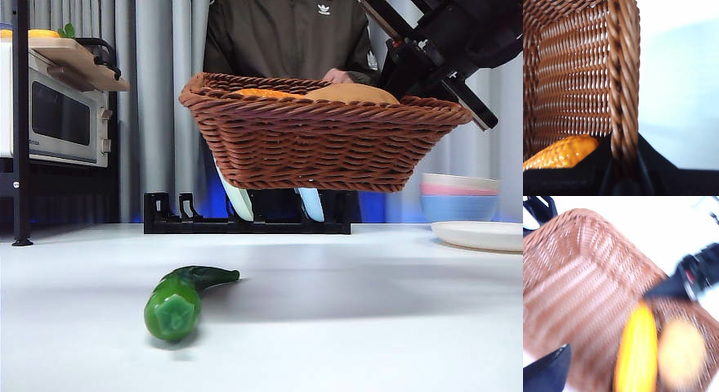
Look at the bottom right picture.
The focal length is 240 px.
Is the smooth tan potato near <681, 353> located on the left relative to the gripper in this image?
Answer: no
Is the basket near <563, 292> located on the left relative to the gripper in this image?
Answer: yes
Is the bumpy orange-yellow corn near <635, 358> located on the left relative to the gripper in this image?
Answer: yes
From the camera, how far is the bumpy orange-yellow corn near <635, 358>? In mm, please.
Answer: 290 mm
